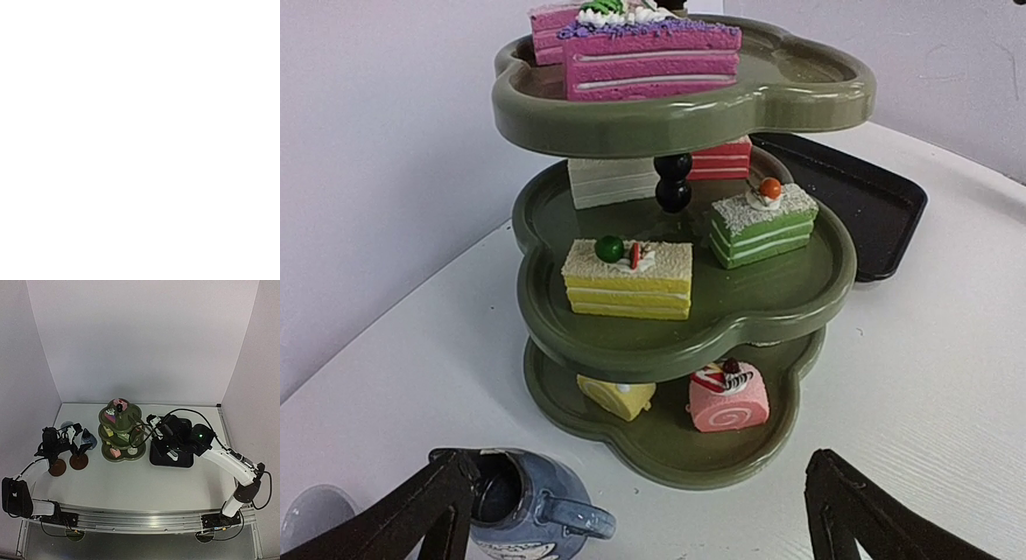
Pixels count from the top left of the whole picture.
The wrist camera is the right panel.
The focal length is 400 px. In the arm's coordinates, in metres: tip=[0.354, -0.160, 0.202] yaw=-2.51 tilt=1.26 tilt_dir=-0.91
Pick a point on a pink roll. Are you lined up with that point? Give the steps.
Pink roll: pixel (729, 398)
Spot straight below the gripper: (674, 556)
Gap right in the image ≈ 0.045 m
Gap up in the image ≈ 0.101 m
Image right, in the arm's axes = (cos(yaw), sin(yaw)) = (cos(-2.51), sin(-2.51)) = (-0.807, -0.590)
Image up, in the arm's axes = (-sin(yaw), cos(yaw)) = (0.590, -0.807)
Move = gap right * image right + gap up * image up = 0.045 * (-0.807, -0.590) + 0.101 * (0.590, -0.807) = (0.023, -0.108) m
Goal = tip + move = (0.354, -0.160) + (0.023, -0.108) = (0.377, -0.268) m
Length of the move = sqrt(0.023^2 + (-0.108)^2) = 0.110 m
Lined up (within 0.02 m)? 0.110 >= 0.02, so no
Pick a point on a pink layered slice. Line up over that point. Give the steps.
Pink layered slice: pixel (648, 60)
Spot straight below the gripper: (674, 556)
Gap right in the image ≈ 0.010 m (as if seen from straight overhead; perspective puts the point's pixel left of the landing spot)
Gap up in the image ≈ 0.126 m
Image right, in the arm's axes = (cos(yaw), sin(yaw)) = (cos(-2.51), sin(-2.51)) = (-0.807, -0.590)
Image up, in the arm's axes = (-sin(yaw), cos(yaw)) = (0.590, -0.807)
Move = gap right * image right + gap up * image up = 0.010 * (-0.807, -0.590) + 0.126 * (0.590, -0.807) = (0.066, -0.108) m
Goal = tip + move = (0.354, -0.160) + (0.066, -0.108) = (0.420, -0.268) m
Length of the move = sqrt(0.066^2 + (-0.108)^2) = 0.127 m
Lined up to begin with (within 0.02 m)? 0.127 >= 0.02, so no
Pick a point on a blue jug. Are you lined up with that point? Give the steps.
Blue jug: pixel (528, 507)
Spot straight below the gripper: (674, 556)
Gap right in the image ≈ -0.079 m
Gap up in the image ≈ 0.018 m
Image right, in the arm's axes = (cos(yaw), sin(yaw)) = (cos(-2.51), sin(-2.51)) = (-0.807, -0.590)
Image up, in the arm's axes = (-sin(yaw), cos(yaw)) = (0.590, -0.807)
Move = gap right * image right + gap up * image up = -0.079 * (-0.807, -0.590) + 0.018 * (0.590, -0.807) = (0.074, 0.032) m
Goal = tip + move = (0.354, -0.160) + (0.074, 0.032) = (0.428, -0.128) m
Length of the move = sqrt(0.074^2 + 0.032^2) = 0.081 m
Lined up (within 0.02 m)? 0.081 >= 0.02, so no
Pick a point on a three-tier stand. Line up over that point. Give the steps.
Three-tier stand: pixel (688, 117)
Spot straight below the gripper: (674, 556)
Gap right in the image ≈ 0.022 m
Gap up in the image ≈ 0.087 m
Image right, in the arm's axes = (cos(yaw), sin(yaw)) = (cos(-2.51), sin(-2.51)) = (-0.807, -0.590)
Image up, in the arm's axes = (-sin(yaw), cos(yaw)) = (0.590, -0.807)
Move = gap right * image right + gap up * image up = 0.022 * (-0.807, -0.590) + 0.087 * (0.590, -0.807) = (0.034, -0.083) m
Goal = tip + move = (0.354, -0.160) + (0.034, -0.083) = (0.388, -0.243) m
Length of the move = sqrt(0.034^2 + (-0.083)^2) = 0.090 m
Lined up to begin with (within 0.02 m)? 0.090 >= 0.02, so no
